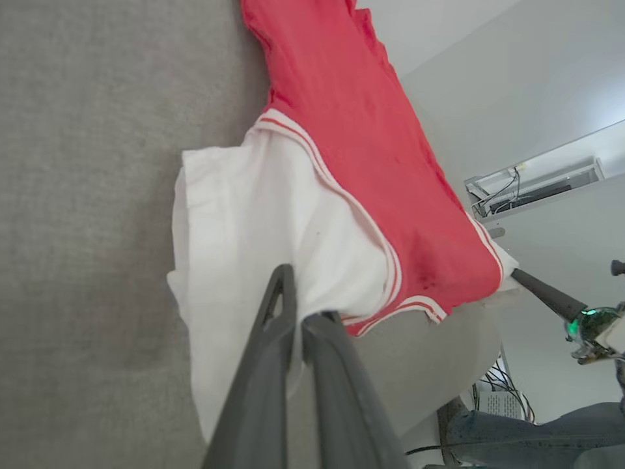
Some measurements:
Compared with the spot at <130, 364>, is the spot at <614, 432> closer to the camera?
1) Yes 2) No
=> 2
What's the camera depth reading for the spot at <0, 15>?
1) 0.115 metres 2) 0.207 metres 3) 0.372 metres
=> 1
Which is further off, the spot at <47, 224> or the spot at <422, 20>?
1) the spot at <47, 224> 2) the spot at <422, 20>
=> 2
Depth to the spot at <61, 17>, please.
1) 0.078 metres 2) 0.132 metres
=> 2
